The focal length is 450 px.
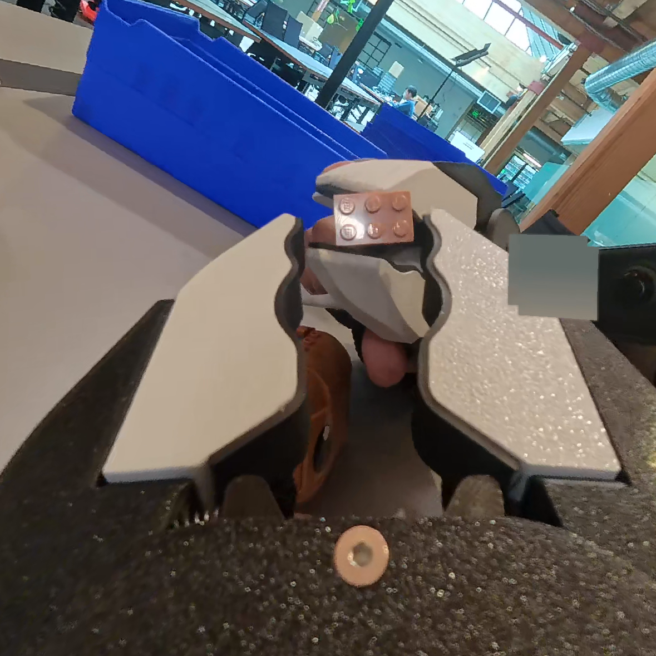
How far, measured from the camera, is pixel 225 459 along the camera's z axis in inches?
2.74

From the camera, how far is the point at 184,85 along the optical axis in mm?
337

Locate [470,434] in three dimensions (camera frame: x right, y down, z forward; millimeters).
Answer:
(22, 15, 69)

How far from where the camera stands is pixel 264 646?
1.97 inches

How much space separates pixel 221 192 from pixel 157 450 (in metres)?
0.357

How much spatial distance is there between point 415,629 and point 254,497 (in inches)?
0.96

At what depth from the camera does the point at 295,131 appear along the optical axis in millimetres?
346

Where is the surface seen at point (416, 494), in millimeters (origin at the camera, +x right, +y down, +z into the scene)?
(53, 91, 274)

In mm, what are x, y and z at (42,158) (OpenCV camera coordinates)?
(-189, -116, 301)

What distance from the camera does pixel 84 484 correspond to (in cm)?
6.8

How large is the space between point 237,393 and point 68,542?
27mm

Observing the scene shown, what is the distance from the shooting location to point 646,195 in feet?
12.286

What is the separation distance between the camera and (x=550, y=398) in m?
0.072

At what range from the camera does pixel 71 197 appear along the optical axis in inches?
11.38

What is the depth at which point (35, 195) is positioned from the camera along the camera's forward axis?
272 mm
